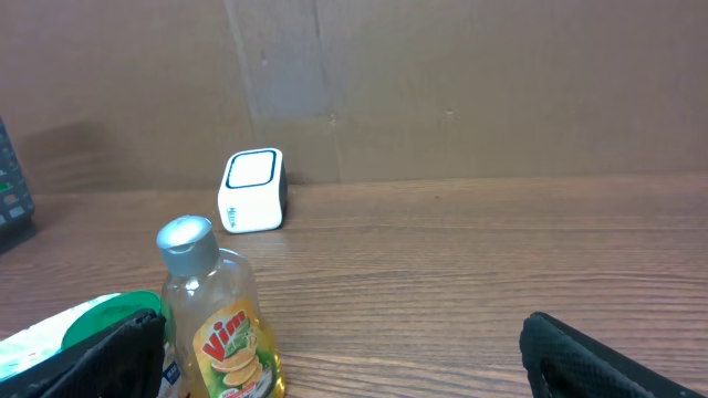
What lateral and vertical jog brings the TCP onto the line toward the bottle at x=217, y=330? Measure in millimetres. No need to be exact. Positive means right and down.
-83, 95

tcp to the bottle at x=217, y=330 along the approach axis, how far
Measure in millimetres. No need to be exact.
94

